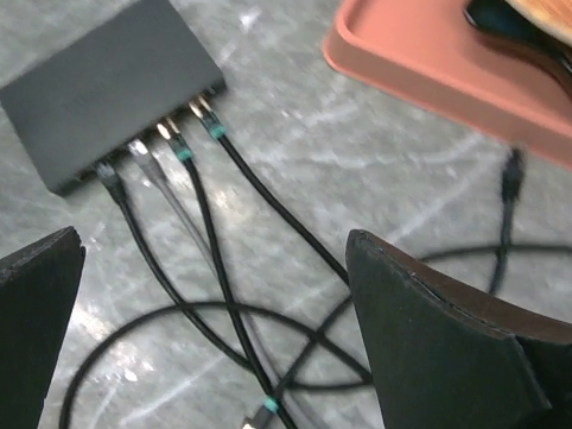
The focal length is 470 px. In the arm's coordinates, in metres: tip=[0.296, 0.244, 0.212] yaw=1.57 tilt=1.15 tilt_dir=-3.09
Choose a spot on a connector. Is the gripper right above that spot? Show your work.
Connector: at (107, 174)
Going straight down, the gripper lands at: (257, 283)
Gap right in the image ≈ -0.111 m
Gap up in the image ≈ 0.079 m
Image right, in the arm's axes = (cos(yaw), sin(yaw)) = (cos(1.57), sin(1.57)) = (0.001, 1.000)
Image up, in the arm's axes = (-sin(yaw), cos(yaw)) = (-1.000, 0.001)
Move = gap right · image right + gap up · image up = -0.111 · (0.001, 1.000) + 0.079 · (-1.000, 0.001) = (-0.079, -0.111) m
New position = tip + move = (0.296, 0.244) + (-0.079, -0.111) = (0.217, 0.133) m
Length of the move = √((-0.079)² + (-0.111)²) = 0.136 m
Lined up (within 0.02 m)? 0.136 ≥ 0.02, so no
